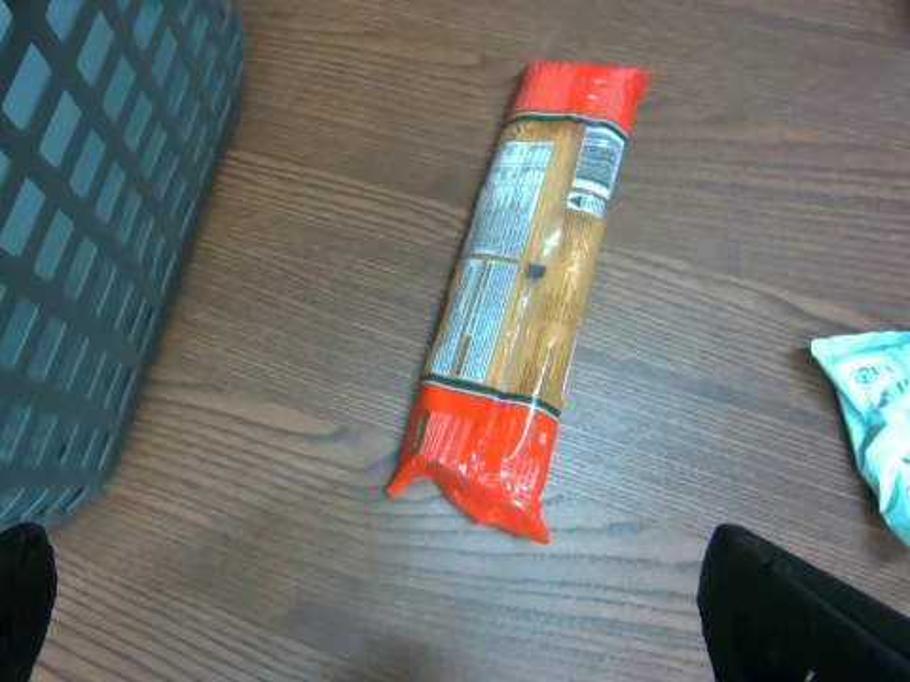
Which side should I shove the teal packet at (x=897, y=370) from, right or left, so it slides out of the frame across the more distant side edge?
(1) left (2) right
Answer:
(2)
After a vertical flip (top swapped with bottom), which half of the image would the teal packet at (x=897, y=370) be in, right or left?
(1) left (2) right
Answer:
(2)
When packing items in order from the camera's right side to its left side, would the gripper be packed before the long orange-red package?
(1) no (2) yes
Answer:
(1)
